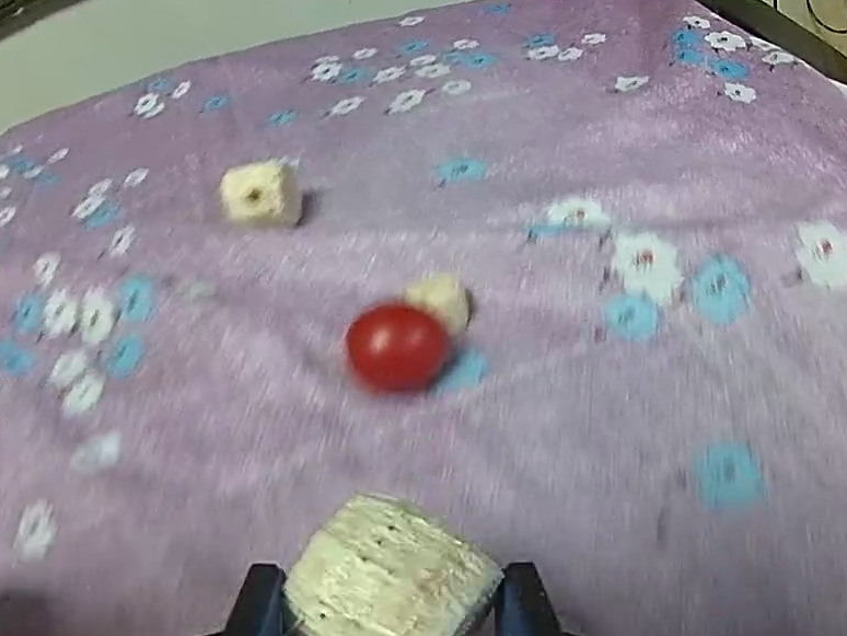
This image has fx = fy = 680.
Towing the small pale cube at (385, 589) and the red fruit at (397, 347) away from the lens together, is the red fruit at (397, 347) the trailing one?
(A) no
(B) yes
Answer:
A
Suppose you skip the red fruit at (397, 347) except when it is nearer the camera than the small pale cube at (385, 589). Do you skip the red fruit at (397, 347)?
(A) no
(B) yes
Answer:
B
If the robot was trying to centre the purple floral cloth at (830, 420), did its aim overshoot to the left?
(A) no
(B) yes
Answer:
B
